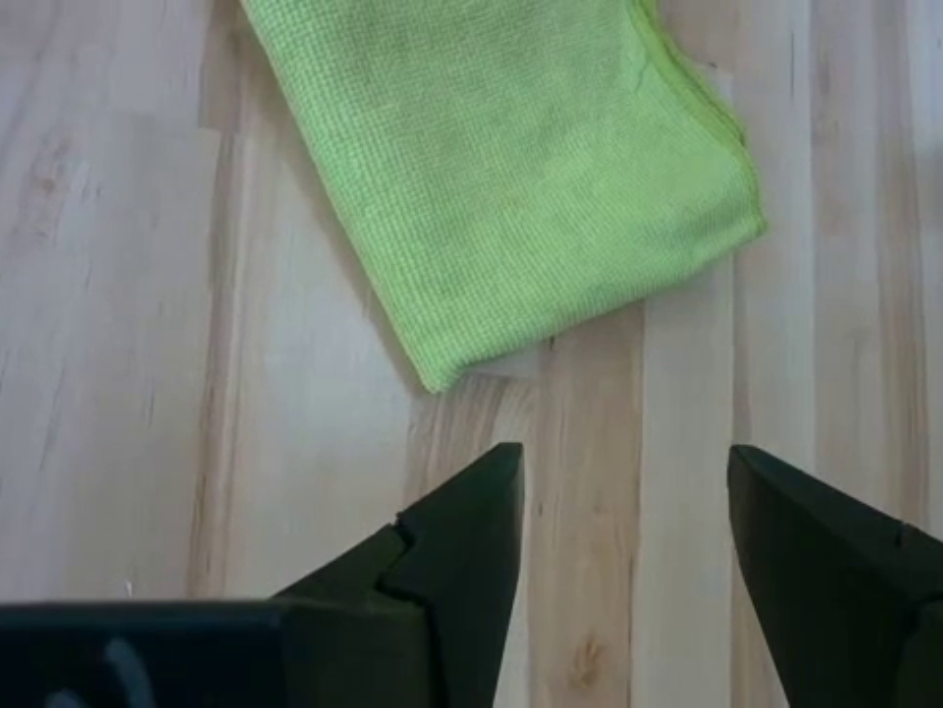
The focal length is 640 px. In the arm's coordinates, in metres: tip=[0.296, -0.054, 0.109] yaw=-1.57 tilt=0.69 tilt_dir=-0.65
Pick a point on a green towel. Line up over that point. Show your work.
Green towel: at (521, 136)
Spot straight below the gripper: (454, 475)
Error right in the image ≈ 0.018 m
Error up in the image ≈ 0.117 m
Image right, in the arm's axes = (cos(yaw), sin(yaw)) = (cos(-1.57), sin(-1.57)) = (0.001, -1.000)
Image up, in the arm's axes = (-sin(yaw), cos(yaw)) = (1.000, 0.001)
Move = error right × image right + error up × image up = 0.018 × (0.001, -1.000) + 0.117 × (1.000, 0.001) = (0.117, -0.018) m
New position = tip + move = (0.296, -0.054) + (0.117, -0.018) = (0.413, -0.072) m
Length of the move = √(0.117² + (-0.018)²) = 0.118 m
Lined up already (within 0.02 m)? 0.118 ≥ 0.02, so no
